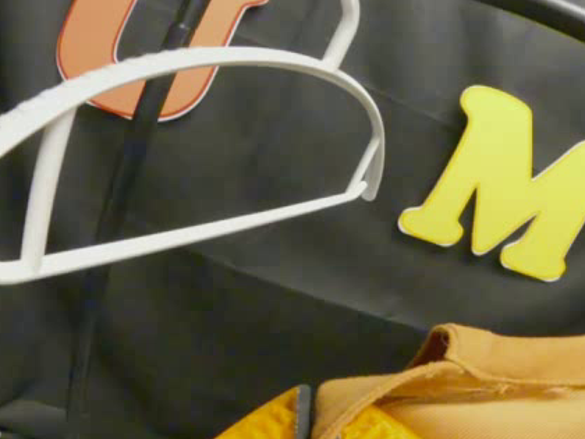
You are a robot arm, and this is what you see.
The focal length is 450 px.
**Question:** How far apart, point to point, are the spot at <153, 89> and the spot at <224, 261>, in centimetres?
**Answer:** approximately 44.3 centimeters

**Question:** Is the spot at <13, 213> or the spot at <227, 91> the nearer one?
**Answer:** the spot at <227, 91>

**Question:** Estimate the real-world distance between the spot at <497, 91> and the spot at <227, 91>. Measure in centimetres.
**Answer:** approximately 38.1 centimeters

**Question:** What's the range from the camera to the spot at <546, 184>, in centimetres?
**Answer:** approximately 59.9 centimeters

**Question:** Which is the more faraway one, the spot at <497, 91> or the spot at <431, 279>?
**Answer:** the spot at <431, 279>

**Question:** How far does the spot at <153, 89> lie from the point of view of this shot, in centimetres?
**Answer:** approximately 25.0 centimeters

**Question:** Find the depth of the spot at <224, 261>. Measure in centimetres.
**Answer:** approximately 66.3 centimeters

